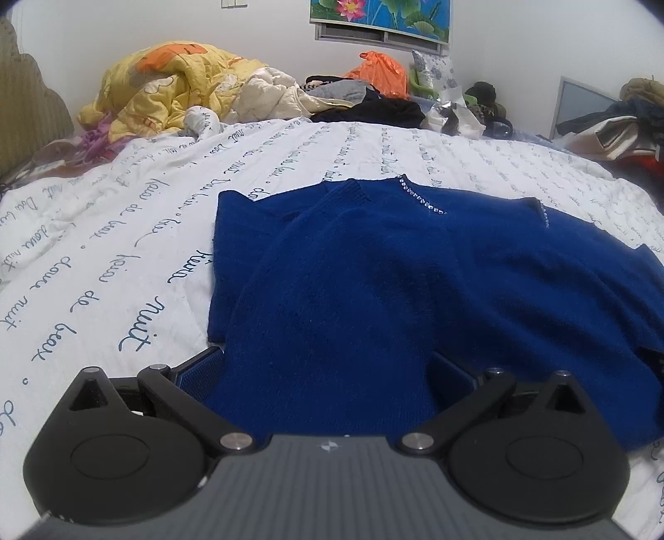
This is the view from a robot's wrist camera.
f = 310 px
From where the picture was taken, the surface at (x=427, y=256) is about 18 cm away.
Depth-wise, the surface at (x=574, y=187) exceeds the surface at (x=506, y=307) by 28 cm.
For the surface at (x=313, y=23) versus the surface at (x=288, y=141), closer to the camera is the surface at (x=288, y=141).
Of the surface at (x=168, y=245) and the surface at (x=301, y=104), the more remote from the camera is the surface at (x=301, y=104).
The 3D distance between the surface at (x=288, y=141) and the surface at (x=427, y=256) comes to 41 cm.
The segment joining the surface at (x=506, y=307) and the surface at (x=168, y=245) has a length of 26 cm.
